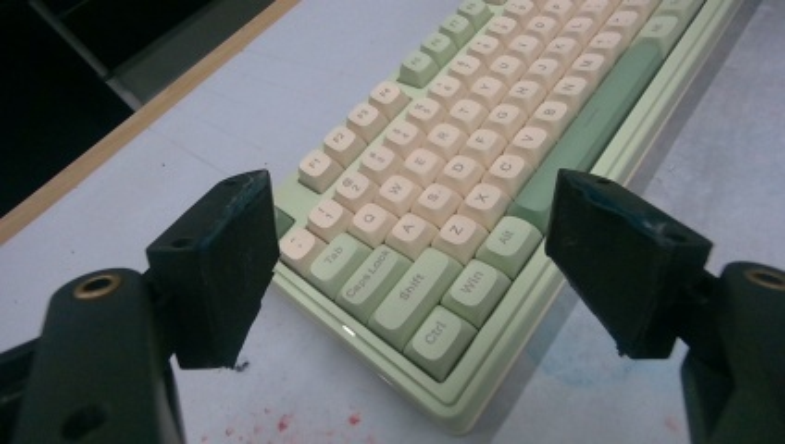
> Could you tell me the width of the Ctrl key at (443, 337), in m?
0.016 m
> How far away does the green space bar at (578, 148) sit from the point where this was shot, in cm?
17.1 cm
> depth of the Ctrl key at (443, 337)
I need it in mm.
141 mm
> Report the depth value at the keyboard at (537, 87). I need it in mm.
198 mm
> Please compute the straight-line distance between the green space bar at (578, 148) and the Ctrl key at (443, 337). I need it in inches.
3.9 in
